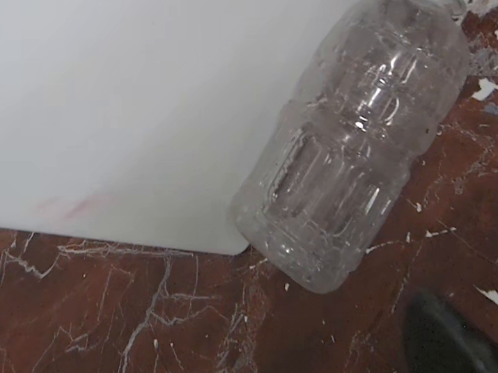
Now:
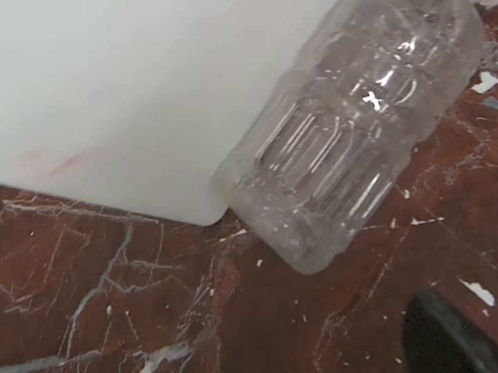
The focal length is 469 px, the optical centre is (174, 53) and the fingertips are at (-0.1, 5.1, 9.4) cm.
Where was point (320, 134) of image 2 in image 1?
[316, 159]
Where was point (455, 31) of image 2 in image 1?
[433, 46]
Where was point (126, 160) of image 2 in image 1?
[139, 200]
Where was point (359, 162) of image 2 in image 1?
[354, 182]
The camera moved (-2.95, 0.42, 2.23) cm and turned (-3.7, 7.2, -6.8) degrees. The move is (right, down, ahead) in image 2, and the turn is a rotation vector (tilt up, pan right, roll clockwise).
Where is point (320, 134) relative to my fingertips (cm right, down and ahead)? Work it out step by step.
Match in image 1: (316, 159)
Lens distortion: small
With the camera's turn undone = (316, 159) rotated by (3.7, -7.2, 6.8) degrees = (241, 137)
Shift in x = 241 - 320 = -79 px
Pixels from centre = 241 - 174 = 67 px
Depth = (focal length * move right - pixels from centre * move ahead) / shift = (469 * (-2.95) - 67 * 2.23) / (-79) = (-1383.55 - 149.41) / (-79) = -1532.96 / (-79) = 19.4 cm
Right of the camera ~ 6.1 cm
Down from the camera ~ 3.1 cm
Offset = (right, down, depth) - fingertips = (6.1, 3.1, 19.4) - (-0.1, 5.1, 9.4) = (6.2, -2.0, 10.0) cm
Between the fingers? no
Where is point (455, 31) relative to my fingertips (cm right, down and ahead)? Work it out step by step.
Match in image 1: (433, 46)
Lens distortion: small
With the camera's turn undone = (433, 46) rotated by (3.7, -7.2, 6.8) degrees = (362, 43)
Shift in x = 362 - 455 = -93 px
Pixels from centre = 362 - 174 = 188 px
Depth = (focal length * move right - pixels from centre * move ahead) / shift = (469 * (-2.95) - 188 * 2.23) / (-93) = (-1383.55 - 419.24) / (-93) = -1802.79 / (-93) = 19.4 cm
Right of the camera = (x - centre x) * depth / focal length = (455 - 174) * 19.4 / 469 = 11.6 cm
Down from the camera = (y - centre y) * depth / focal length = (31 - 53) * 19.4 / 469 = -0.9 cm
Offset = (right, down, depth) - fingertips = (11.6, -0.9, 19.4) - (-0.1, 5.1, 9.4) = (11.7, -6.0, 10.0) cm
Between the fingers? no
